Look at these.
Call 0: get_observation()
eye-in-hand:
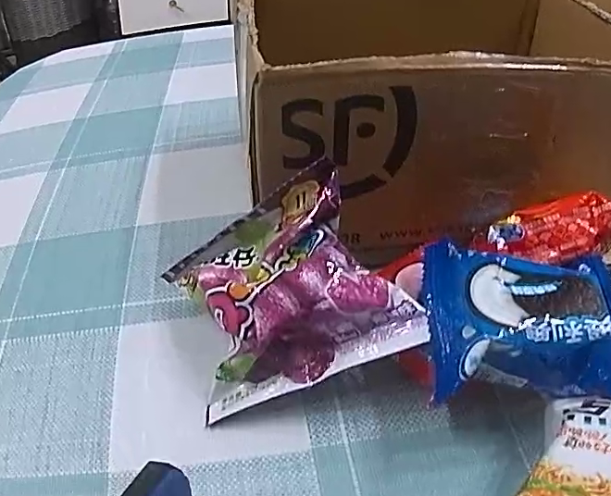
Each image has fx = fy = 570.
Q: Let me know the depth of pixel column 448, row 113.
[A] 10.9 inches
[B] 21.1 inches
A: [A] 10.9 inches
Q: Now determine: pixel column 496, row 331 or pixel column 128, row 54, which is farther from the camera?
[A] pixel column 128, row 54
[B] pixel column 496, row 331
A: [A] pixel column 128, row 54
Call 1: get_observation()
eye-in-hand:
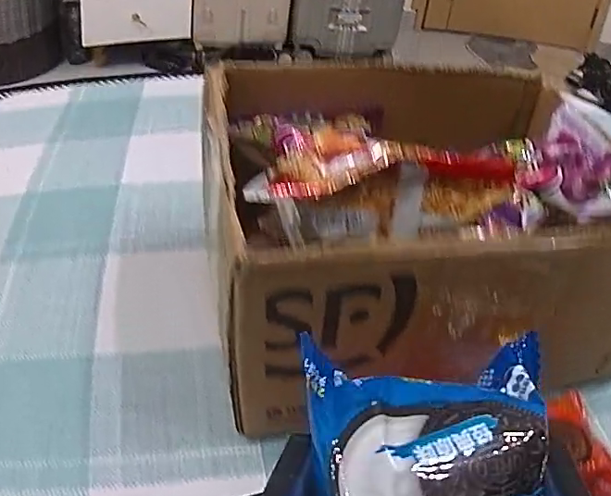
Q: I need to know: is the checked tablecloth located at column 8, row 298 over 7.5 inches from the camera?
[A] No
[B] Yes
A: [B] Yes
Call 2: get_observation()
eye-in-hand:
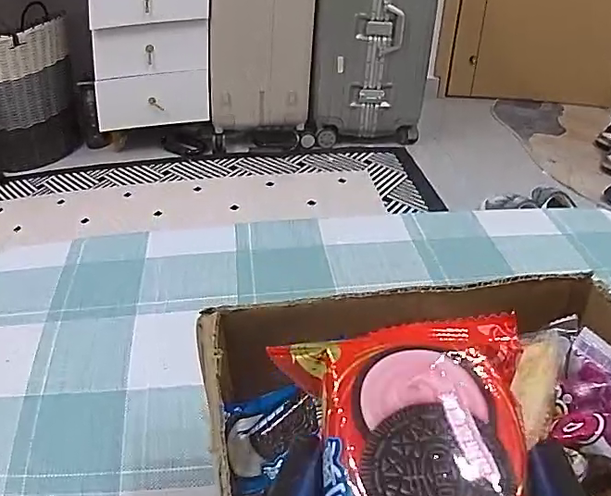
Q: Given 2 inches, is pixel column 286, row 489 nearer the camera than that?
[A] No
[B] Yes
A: [A] No
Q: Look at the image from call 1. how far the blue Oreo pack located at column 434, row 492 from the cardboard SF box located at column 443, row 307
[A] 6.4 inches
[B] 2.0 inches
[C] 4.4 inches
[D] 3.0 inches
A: [A] 6.4 inches
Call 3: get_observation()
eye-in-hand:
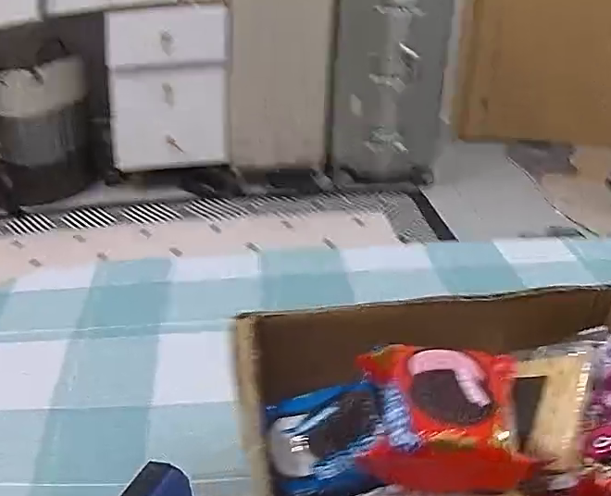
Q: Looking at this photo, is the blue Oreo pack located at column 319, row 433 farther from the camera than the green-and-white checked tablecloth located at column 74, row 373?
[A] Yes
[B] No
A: [B] No
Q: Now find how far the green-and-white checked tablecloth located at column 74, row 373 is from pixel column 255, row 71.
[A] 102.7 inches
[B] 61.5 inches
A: [B] 61.5 inches
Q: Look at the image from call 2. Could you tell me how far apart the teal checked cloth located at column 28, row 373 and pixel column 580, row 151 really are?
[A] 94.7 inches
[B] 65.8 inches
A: [A] 94.7 inches
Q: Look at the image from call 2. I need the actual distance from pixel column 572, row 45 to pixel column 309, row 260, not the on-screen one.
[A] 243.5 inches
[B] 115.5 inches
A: [B] 115.5 inches
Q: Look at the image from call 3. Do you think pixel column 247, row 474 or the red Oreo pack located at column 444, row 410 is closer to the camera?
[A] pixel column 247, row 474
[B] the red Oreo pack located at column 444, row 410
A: [B] the red Oreo pack located at column 444, row 410
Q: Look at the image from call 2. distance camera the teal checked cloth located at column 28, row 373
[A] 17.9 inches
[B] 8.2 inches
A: [A] 17.9 inches
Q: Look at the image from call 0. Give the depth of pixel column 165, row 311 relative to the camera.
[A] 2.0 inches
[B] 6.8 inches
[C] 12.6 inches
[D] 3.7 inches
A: [C] 12.6 inches
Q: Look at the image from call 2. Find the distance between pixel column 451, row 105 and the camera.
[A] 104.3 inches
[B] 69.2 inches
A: [A] 104.3 inches
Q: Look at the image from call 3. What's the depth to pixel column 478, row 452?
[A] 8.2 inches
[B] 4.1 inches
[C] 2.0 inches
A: [A] 8.2 inches
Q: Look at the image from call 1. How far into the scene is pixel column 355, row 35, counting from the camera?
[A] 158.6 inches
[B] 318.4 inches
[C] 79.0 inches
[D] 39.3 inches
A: [C] 79.0 inches
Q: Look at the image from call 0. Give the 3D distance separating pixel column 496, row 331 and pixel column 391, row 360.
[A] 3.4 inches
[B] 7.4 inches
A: [A] 3.4 inches
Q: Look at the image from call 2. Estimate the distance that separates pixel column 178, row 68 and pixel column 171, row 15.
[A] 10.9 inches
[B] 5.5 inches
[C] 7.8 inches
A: [C] 7.8 inches
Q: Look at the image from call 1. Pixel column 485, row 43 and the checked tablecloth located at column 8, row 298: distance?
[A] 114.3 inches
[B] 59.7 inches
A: [A] 114.3 inches
